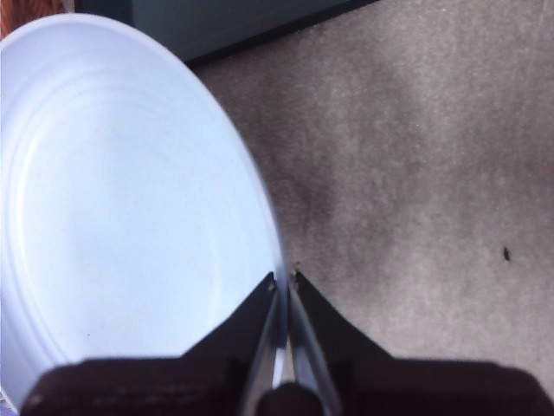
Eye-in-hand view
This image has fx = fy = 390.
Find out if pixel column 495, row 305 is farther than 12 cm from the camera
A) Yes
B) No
A
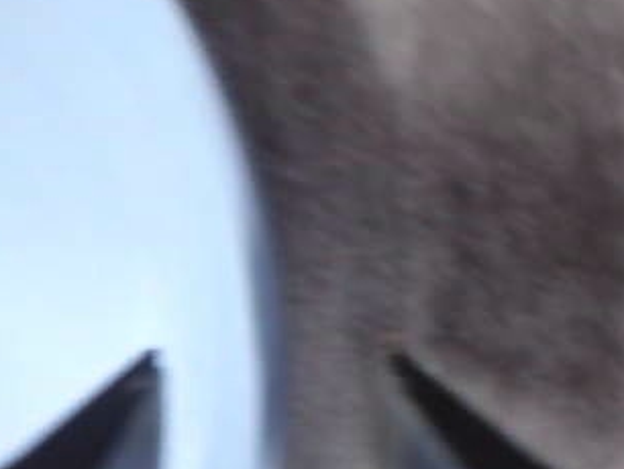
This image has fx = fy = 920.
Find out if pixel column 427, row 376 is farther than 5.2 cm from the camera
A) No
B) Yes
B
